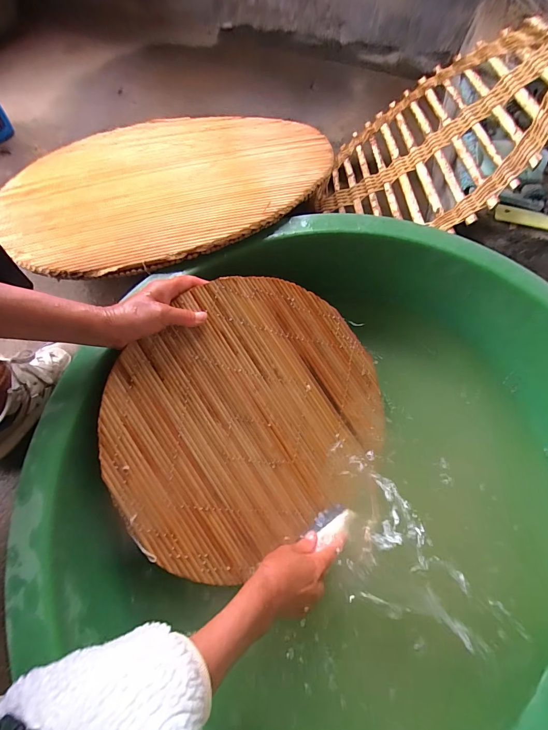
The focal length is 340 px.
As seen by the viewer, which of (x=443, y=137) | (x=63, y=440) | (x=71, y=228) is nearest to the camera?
(x=63, y=440)

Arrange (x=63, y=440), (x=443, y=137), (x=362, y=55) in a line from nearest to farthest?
(x=63, y=440) → (x=443, y=137) → (x=362, y=55)

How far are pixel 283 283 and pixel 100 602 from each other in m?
0.434

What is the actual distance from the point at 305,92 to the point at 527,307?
97.3 centimetres

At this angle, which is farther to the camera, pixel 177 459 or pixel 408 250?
pixel 408 250

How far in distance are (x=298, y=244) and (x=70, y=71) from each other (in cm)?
97.2

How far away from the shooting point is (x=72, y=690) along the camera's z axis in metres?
0.211

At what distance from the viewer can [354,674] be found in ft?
1.289

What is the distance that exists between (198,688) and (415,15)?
4.640ft

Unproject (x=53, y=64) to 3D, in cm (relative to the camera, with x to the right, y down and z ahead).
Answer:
(-61.7, -84.2, 95.3)

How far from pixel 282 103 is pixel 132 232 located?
0.878m

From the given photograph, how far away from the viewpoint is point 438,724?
0.370 metres

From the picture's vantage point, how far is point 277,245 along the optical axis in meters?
0.520

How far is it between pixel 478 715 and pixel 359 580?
0.613 feet

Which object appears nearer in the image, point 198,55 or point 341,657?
point 341,657

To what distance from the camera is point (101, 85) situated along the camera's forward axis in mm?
949

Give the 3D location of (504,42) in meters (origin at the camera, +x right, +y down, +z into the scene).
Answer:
(0.421, -0.589, 0.621)

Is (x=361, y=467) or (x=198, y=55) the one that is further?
(x=198, y=55)

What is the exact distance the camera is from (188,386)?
42.7 cm

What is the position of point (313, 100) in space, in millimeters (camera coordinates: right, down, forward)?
(124, -828, 1064)

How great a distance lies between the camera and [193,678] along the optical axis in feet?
0.770

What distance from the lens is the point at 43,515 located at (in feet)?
1.132

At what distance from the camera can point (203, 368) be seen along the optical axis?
43.5cm
